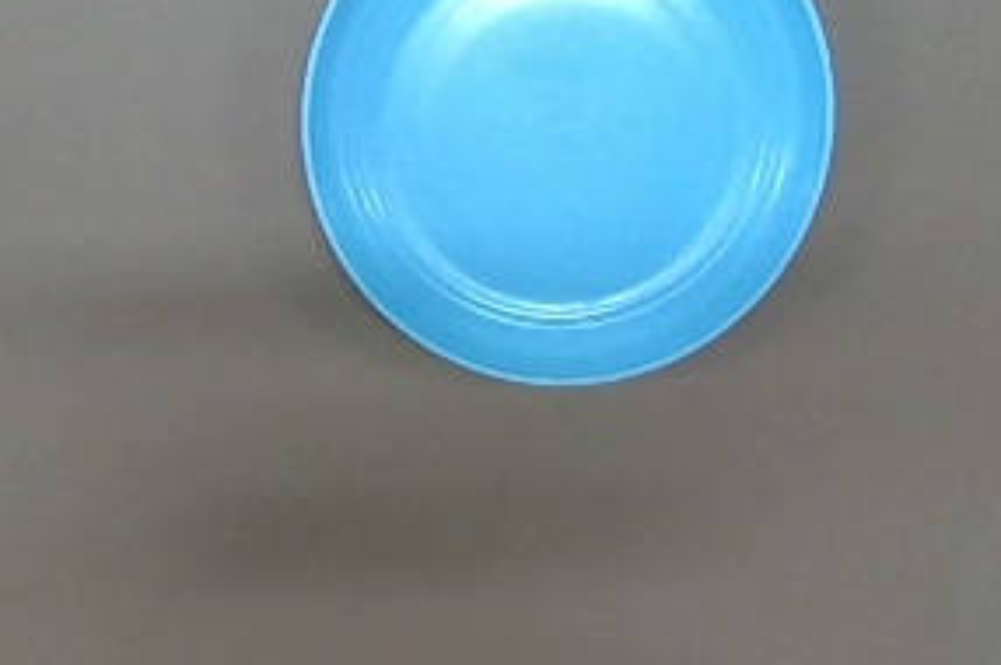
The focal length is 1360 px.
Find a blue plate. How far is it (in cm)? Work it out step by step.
Position in the image: (572, 68)
Edges: (306, 115), (831, 115)
Apparent span = 831 - 306 = 525 px
Real span ≈ 19.5 cm
Distance from the camera = focal length × real span / apparent span = 1360 × 19.5 / 525 = 50.5 cm
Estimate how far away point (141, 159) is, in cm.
52.9
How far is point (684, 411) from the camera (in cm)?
55.9
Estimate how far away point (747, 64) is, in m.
0.510
